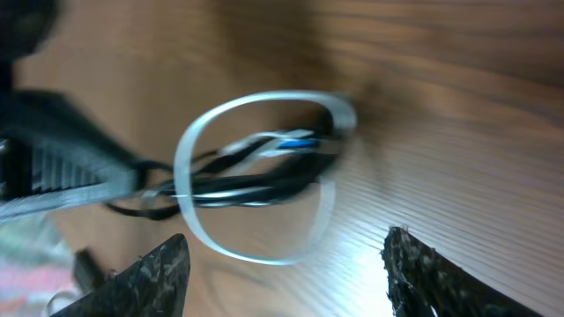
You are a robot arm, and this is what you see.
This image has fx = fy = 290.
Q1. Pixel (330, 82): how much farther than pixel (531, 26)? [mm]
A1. ~76 mm.

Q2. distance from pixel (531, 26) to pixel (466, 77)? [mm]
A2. ~37 mm.

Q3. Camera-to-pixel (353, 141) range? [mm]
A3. ~215 mm.

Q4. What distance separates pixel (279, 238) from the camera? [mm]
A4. ~259 mm.

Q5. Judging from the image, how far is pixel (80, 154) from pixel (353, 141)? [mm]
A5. ~171 mm.

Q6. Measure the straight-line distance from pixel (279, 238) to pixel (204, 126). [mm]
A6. ~157 mm.

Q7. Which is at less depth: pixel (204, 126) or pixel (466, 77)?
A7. Pixel (466, 77).

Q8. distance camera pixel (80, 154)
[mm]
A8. ~134 mm.

